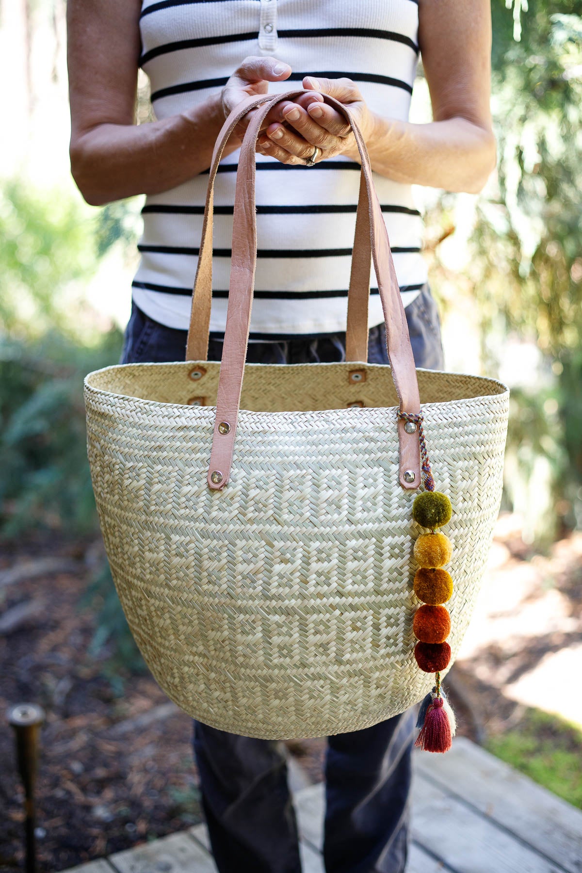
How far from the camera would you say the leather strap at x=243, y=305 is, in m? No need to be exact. roughly 1.17 m
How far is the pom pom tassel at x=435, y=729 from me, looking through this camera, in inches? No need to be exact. roughly 47 in
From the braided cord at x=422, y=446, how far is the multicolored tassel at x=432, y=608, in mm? roughly 159 mm
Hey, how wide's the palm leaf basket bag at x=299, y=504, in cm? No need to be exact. roughly 40 cm
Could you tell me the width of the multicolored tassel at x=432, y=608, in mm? roughly 36 mm
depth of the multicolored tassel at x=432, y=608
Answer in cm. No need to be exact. roughly 116 cm
